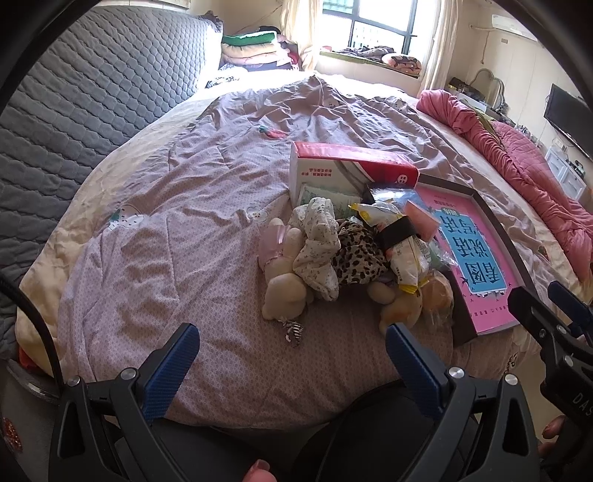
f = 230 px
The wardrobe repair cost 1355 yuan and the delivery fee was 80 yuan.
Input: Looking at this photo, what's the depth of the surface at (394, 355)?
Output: roughly 10 cm
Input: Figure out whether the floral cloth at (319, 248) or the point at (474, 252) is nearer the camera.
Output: the floral cloth
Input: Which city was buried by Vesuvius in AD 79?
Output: Pompeii, among others
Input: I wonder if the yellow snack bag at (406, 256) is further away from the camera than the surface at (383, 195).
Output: no
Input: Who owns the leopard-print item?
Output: Can't tell from the photo.
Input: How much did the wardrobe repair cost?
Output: The wardrobe repair cost 1355 yuan.
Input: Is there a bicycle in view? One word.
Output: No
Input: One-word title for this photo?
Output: Bedroom
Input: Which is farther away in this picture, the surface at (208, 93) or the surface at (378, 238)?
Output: the surface at (208, 93)
